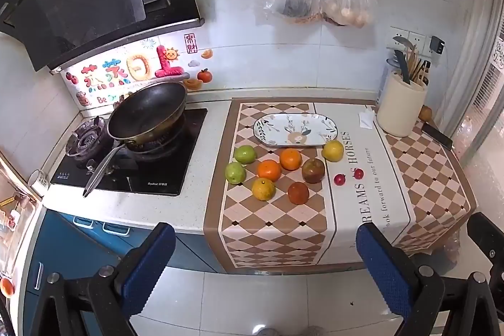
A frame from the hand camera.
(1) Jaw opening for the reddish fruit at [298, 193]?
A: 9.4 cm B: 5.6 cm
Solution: B
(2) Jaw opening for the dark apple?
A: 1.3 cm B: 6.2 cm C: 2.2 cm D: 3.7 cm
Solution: B
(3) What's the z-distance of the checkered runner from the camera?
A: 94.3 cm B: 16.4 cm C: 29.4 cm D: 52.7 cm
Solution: D
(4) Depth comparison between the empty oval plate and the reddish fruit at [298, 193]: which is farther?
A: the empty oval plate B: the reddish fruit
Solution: A
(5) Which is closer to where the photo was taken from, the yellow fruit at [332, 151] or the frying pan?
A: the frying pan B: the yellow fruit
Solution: B
